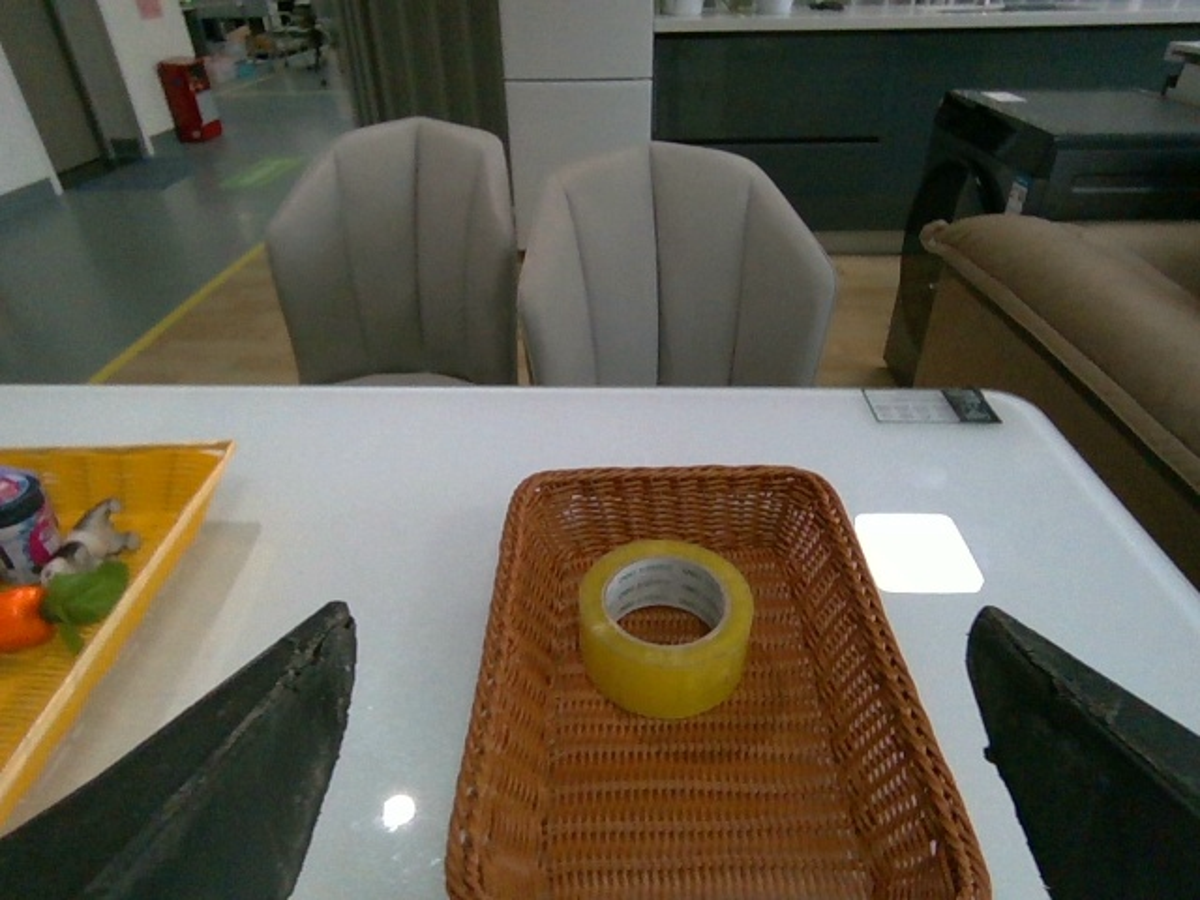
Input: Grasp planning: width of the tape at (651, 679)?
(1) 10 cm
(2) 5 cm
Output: 1
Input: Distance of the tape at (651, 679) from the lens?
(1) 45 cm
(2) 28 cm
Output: 1
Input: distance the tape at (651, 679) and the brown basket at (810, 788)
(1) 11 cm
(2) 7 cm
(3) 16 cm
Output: 1
